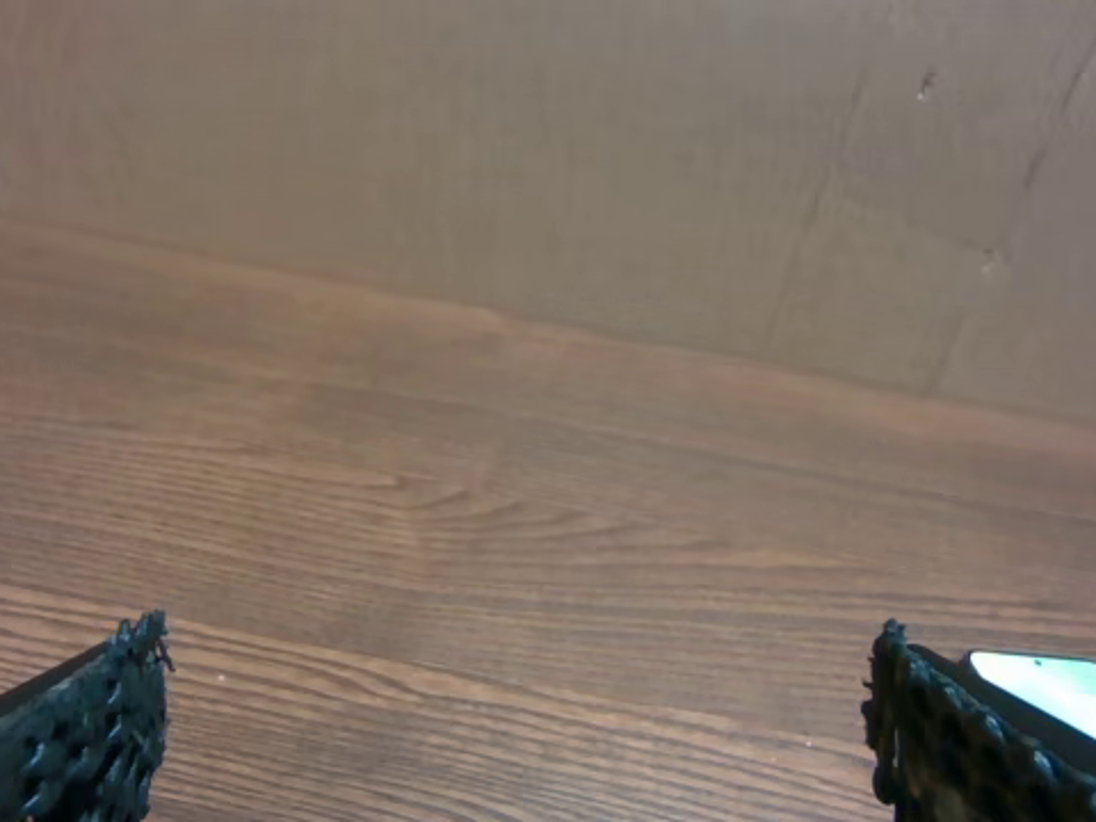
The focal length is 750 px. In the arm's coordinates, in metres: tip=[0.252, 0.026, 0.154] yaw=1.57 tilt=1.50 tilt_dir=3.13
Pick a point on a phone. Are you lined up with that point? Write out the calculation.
Phone: at (1074, 688)
Spot straight below the gripper: below the picture
Gap right in the picture ~ 0.284 m
Gap up in the picture ~ 0.162 m
Picture right, in the arm's axes = (cos(yaw), sin(yaw)) = (cos(1.57), sin(1.57)) = (0.001, 1.000)
Picture up, in the arm's axes = (-sin(yaw), cos(yaw)) = (-1.000, 0.001)
Move = gap right * picture right + gap up * picture up = 0.284 * (0.001, 1.000) + 0.162 * (-1.000, 0.001) = (-0.162, 0.284) m
Target = tip + move = (0.252, 0.026) + (-0.162, 0.284) = (0.090, 0.310) m
Length of the move = sqrt((-0.162)**2 + 0.284**2) = 0.327 m
Lined up (within 0.02 m)? 0.327 >= 0.02, so no
